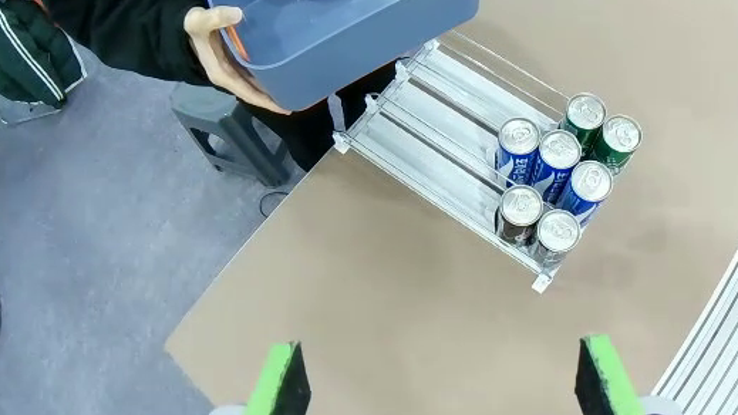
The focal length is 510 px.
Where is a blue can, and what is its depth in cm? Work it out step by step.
Position in the image: (587, 189)
Endpoints: (571, 177), (602, 202)
Span in the image = sqrt((602 - 571)^2 + (202 - 177)^2) = 40 px
Actual span ≈ 4.8 cm
Distance = focal length * actual span / span in the image = 510 * 4.8 / 40 = 61.2 cm
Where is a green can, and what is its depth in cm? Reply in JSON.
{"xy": [616, 144], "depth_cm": 60.3}
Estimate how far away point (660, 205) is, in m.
0.72
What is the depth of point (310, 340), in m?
0.68
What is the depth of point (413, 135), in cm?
77.2
